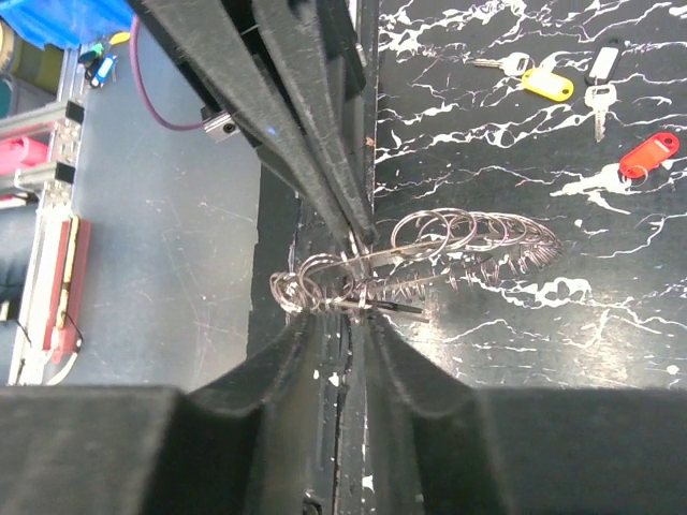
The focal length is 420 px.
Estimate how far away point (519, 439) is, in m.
0.031
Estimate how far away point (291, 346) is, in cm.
10.5
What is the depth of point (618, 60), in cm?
37.9
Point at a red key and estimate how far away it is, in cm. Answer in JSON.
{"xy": [661, 145], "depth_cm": 35.2}
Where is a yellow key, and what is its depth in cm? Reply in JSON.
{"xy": [540, 81], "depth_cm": 40.2}
